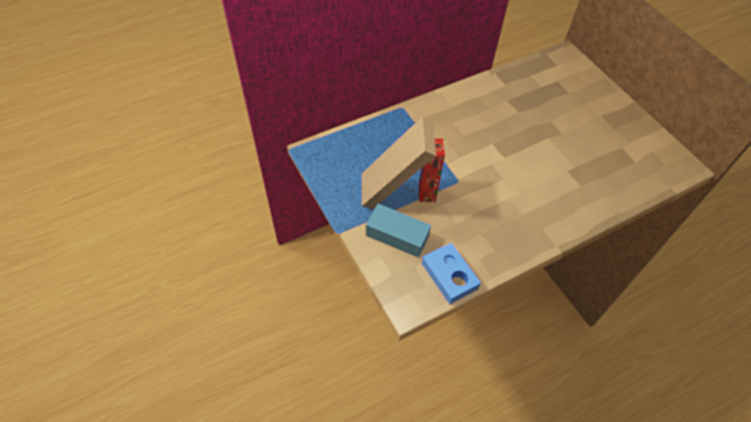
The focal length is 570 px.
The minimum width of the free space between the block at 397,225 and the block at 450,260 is 14 mm.
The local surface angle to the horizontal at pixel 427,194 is 90°.
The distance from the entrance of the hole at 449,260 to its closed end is 8 mm.
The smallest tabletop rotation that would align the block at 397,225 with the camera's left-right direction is 25°.
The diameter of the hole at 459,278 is 34 mm.
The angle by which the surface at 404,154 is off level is 57°.
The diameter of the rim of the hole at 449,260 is 24 mm.
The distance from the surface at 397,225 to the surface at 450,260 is 124 mm.
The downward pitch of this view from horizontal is 56°.
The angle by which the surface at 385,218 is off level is 0°.
